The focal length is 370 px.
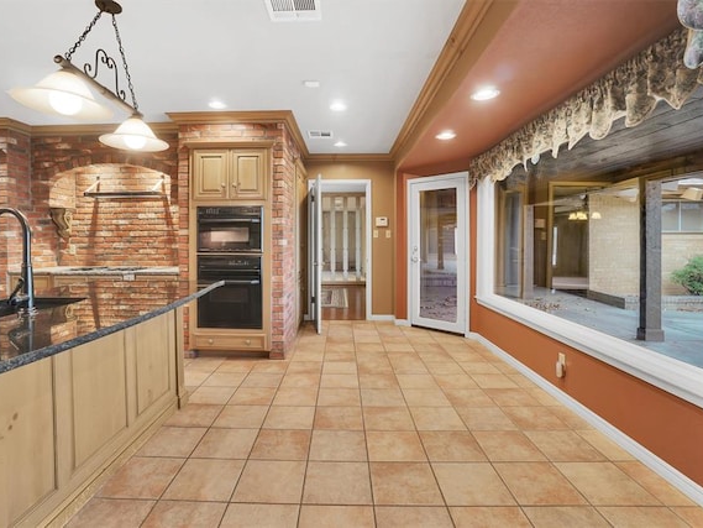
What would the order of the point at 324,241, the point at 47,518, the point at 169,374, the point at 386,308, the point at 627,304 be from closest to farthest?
the point at 47,518 < the point at 169,374 < the point at 627,304 < the point at 386,308 < the point at 324,241

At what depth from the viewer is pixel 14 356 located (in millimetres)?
919

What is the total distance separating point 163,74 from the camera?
2.75 m

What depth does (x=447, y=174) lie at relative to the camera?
4680 mm

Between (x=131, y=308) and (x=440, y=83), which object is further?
(x=440, y=83)

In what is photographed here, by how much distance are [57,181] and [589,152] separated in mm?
5364

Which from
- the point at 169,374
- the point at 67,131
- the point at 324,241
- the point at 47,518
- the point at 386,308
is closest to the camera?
the point at 47,518

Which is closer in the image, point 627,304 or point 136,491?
point 136,491

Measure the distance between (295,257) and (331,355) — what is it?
135 cm

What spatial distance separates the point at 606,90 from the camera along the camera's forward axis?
6.86ft

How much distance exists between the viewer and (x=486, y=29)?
1.91 meters

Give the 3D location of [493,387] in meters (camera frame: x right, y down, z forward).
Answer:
(1.16, 1.01, 3.03)

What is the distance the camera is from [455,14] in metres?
2.07

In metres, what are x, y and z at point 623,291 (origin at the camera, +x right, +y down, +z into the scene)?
(2.31, 0.23, 3.19)

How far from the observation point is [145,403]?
2.16 m

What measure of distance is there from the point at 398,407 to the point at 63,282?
3.59m

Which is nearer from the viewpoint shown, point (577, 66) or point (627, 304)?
point (577, 66)

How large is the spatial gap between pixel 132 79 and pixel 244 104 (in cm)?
89

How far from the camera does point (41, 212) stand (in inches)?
159

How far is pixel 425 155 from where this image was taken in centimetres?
425

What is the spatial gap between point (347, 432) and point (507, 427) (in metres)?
1.03

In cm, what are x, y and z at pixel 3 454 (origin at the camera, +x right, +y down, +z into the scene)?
(-123, 67, 124)

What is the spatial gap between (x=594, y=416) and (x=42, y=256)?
18.0ft
